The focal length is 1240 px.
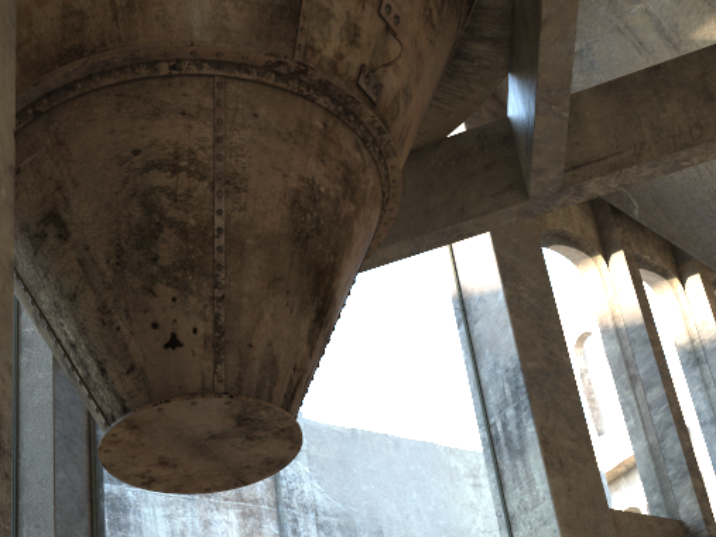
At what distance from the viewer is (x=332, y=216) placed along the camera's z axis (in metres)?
5.18

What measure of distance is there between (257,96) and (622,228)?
713cm

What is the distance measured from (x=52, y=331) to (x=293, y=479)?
47.7 metres

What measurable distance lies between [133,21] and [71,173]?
635 millimetres

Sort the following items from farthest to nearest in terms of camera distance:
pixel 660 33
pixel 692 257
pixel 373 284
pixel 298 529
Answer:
pixel 298 529 > pixel 373 284 > pixel 692 257 > pixel 660 33

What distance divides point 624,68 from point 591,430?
5305cm

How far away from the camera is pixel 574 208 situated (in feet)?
38.3

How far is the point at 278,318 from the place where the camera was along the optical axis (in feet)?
16.1

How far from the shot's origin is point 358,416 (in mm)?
27305

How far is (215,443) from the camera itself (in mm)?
4922

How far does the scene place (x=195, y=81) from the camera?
4902 mm

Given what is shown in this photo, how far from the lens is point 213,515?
49143 mm

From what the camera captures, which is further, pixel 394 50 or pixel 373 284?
pixel 373 284

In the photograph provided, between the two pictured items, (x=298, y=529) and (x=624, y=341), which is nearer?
(x=624, y=341)

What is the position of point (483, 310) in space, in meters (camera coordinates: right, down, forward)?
(1.04, 0.35, 10.41)

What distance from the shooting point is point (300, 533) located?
50.3m

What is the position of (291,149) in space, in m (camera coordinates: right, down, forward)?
(-0.27, -0.47, 5.03)

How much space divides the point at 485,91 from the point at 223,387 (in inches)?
132

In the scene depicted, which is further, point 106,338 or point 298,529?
point 298,529

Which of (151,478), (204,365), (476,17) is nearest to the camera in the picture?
(204,365)

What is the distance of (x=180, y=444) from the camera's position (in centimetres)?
489

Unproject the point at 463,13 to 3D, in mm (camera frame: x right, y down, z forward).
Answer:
(527, -1273, 6440)

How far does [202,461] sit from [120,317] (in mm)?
715
